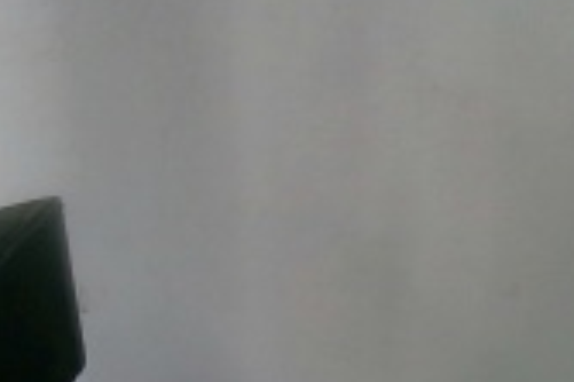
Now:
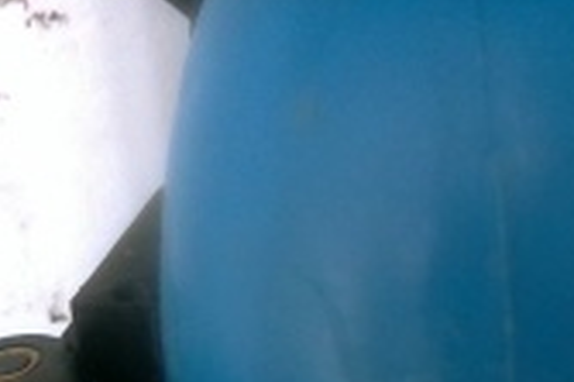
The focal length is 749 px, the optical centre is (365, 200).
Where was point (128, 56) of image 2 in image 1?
out of view
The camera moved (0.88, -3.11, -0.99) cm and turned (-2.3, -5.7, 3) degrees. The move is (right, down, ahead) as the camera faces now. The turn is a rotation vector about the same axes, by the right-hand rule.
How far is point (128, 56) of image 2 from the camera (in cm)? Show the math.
In image 1: out of view, so can't triangulate
Depth by eye ≈ 25.8 cm
